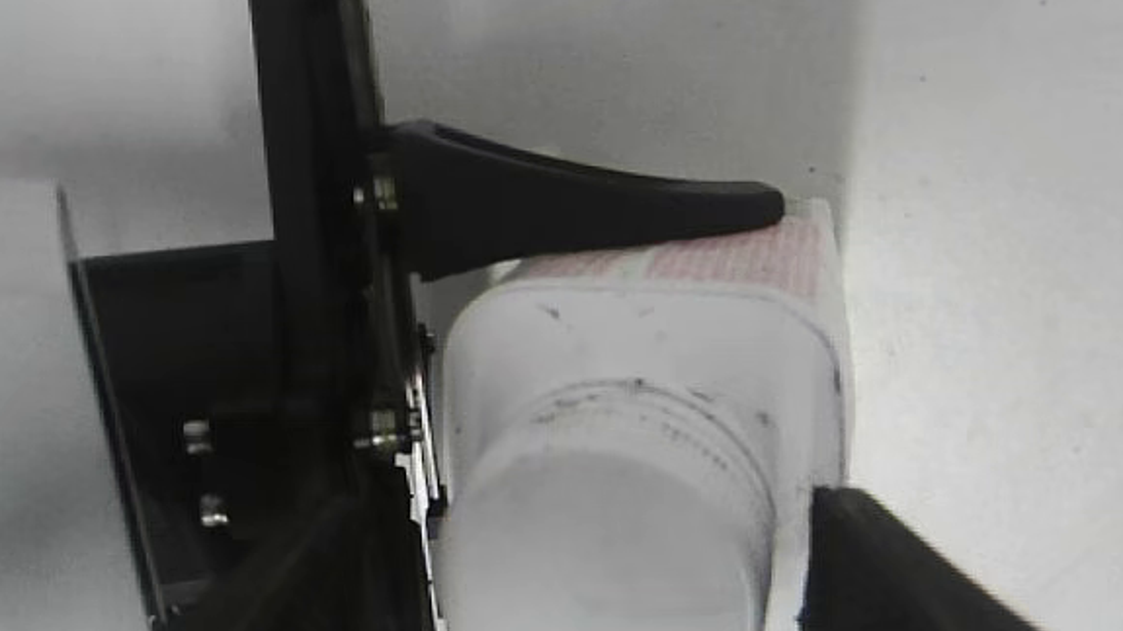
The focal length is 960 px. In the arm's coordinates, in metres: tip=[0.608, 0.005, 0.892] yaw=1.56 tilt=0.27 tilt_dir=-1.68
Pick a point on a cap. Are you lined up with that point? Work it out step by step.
Cap: pixel (602, 594)
Spot straight below the gripper: (587, 561)
Gap right in the image: about 0.005 m
Gap up in the image: about 0.004 m
Image right, in the arm's axes = (cos(yaw), sin(yaw)) = (cos(1.56), sin(1.56)) = (0.011, 1.000)
Image up, in the arm's axes = (-sin(yaw), cos(yaw)) = (-1.000, 0.011)
Move = gap right * image right + gap up * image up = 0.005 * (0.011, 1.000) + 0.004 * (-1.000, 0.011) = (-0.004, 0.005) m
New position = tip + move = (0.608, 0.005) + (-0.004, 0.005) = (0.604, 0.010) m
Length of the move = sqrt((-0.004)^2 + 0.005^2) = 0.006 m
Lined up (within 0.02 m)? 0.006 < 0.02, so yes
